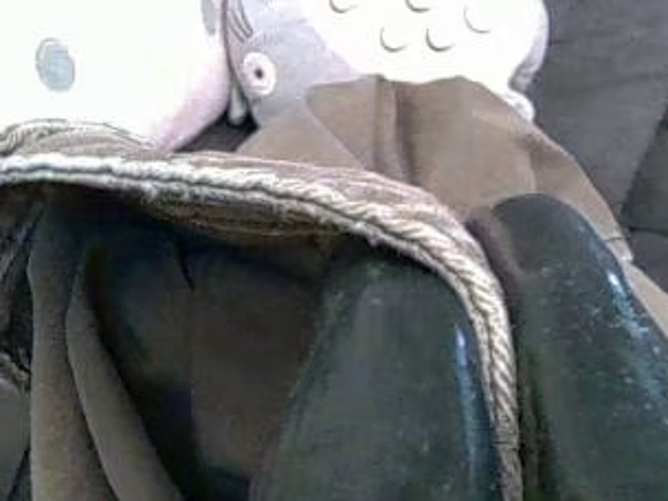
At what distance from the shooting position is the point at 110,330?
0.122 meters

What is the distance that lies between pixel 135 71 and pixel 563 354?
2.324 ft

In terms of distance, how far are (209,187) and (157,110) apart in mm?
695

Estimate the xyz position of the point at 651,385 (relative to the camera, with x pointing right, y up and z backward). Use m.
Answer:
(0.022, -0.009, -0.060)

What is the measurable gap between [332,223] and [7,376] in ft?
0.308

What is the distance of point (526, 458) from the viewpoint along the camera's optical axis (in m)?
0.061

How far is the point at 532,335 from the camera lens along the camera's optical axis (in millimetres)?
66

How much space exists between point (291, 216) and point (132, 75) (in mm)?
681

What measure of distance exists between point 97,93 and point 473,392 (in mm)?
687

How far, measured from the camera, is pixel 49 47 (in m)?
0.672

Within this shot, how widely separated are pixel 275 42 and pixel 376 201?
732 millimetres

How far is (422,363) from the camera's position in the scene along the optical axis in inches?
2.39

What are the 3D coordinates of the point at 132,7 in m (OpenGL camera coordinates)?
(-0.165, 0.197, -0.728)

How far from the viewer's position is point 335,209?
0.076m

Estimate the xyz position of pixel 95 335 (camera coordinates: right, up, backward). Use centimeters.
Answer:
(-3.3, -1.2, -12.1)

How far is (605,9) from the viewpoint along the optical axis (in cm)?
91.9

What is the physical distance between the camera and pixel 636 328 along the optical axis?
2.57 inches

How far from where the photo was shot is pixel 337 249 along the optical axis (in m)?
0.076
